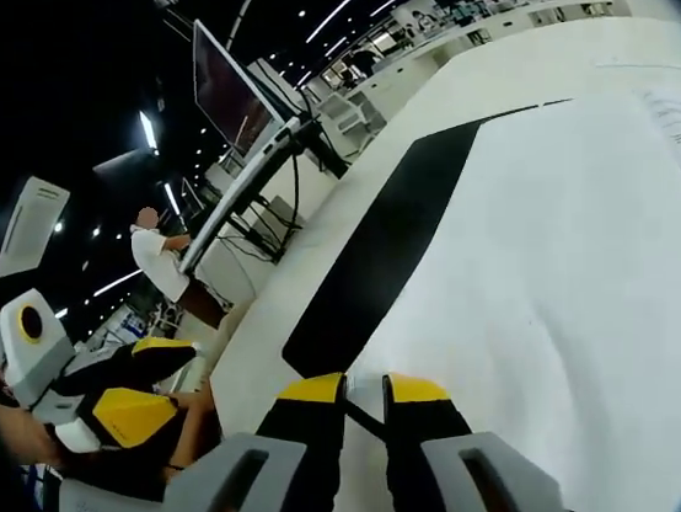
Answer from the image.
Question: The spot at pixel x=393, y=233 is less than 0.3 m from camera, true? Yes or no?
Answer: Yes.

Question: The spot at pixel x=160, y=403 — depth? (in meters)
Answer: 0.084 m.

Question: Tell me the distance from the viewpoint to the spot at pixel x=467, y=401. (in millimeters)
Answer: 89 mm.

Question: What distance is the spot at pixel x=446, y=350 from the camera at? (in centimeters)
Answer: 11.5 cm.

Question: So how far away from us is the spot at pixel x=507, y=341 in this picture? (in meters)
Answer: 0.093 m.

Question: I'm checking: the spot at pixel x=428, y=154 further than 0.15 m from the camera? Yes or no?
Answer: Yes.

